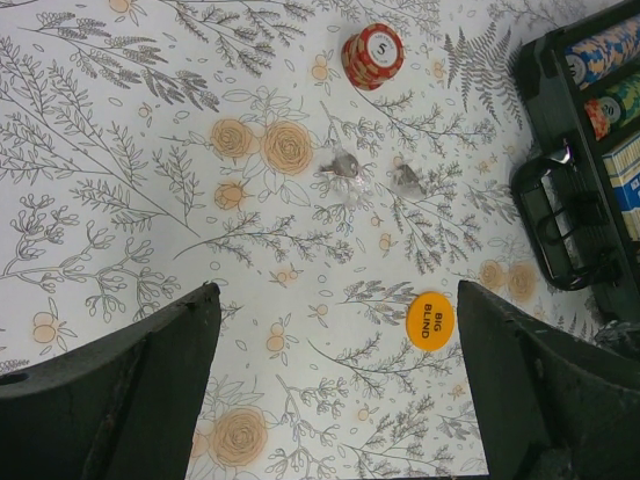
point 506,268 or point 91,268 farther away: point 506,268
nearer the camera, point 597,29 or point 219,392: point 219,392
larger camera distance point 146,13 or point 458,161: point 458,161
